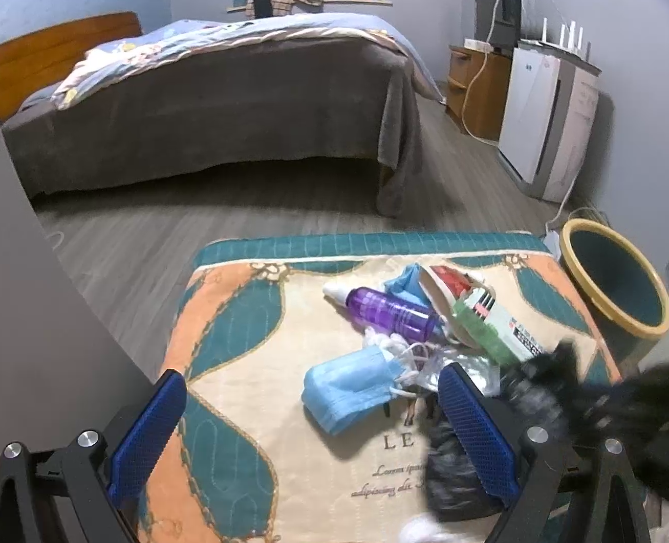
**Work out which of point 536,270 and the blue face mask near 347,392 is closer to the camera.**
The blue face mask near 347,392

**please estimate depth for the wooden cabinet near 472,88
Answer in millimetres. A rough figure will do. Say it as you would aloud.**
One thousand three hundred forty millimetres

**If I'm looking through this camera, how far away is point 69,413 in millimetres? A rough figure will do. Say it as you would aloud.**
One hundred ninety-two millimetres

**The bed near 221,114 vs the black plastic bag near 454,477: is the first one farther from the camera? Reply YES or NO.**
YES

